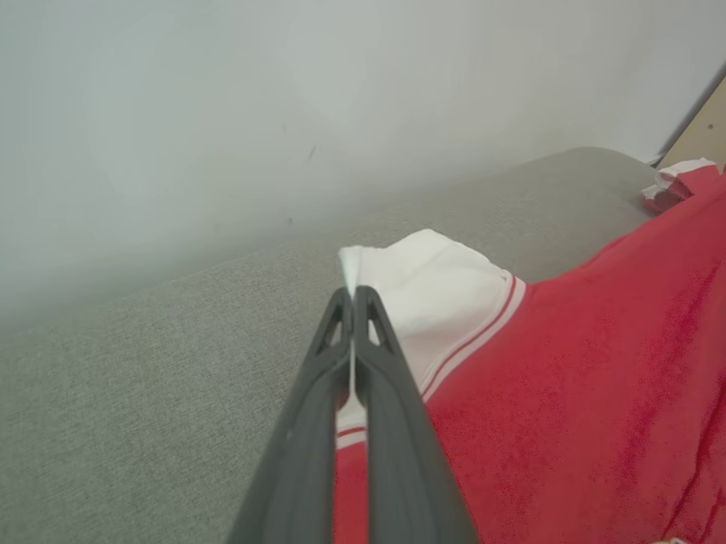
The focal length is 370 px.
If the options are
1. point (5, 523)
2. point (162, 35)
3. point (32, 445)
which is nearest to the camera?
point (5, 523)

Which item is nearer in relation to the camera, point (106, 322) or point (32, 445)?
point (32, 445)

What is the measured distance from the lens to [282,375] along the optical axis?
0.768 feet

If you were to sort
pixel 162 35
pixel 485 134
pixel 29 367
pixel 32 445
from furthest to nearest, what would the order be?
pixel 485 134, pixel 162 35, pixel 29 367, pixel 32 445

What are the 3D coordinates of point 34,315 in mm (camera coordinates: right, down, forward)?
(-337, 44, 350)

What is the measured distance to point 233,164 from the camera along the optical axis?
38.3cm

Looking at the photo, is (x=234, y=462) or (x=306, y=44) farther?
(x=306, y=44)

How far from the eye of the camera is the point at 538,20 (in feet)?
1.648

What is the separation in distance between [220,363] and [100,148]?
8.70 inches

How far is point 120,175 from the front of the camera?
323 millimetres

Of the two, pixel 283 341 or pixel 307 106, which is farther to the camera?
pixel 307 106

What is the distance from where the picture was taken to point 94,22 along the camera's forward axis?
0.823ft

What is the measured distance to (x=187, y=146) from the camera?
0.344 metres

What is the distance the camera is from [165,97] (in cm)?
30.8

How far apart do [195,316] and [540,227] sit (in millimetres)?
325

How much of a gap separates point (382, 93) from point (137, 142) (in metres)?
0.272

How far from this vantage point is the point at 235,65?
32.5 centimetres

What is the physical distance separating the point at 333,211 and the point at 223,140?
18.5 cm

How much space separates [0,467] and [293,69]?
0.377 m

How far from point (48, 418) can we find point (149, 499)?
84mm

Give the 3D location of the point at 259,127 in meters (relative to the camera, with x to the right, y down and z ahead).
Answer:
(-0.106, -0.149, 0.375)

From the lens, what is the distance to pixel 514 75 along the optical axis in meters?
0.540

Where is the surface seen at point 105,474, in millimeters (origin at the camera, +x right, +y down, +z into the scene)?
(-136, 108, 178)
